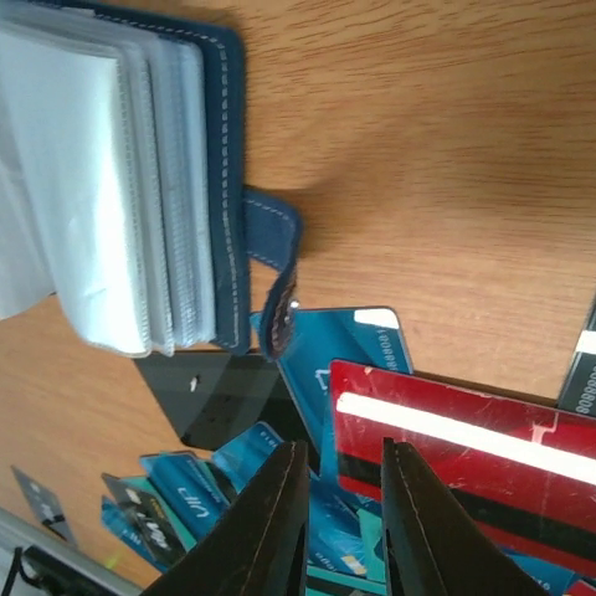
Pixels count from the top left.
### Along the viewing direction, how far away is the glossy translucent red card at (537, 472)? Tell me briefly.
I'd estimate 132 millimeters.

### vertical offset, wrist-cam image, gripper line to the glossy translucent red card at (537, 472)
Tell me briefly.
Go 29 millimeters down.

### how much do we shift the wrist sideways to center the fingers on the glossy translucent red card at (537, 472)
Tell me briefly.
About 53 millimeters right.

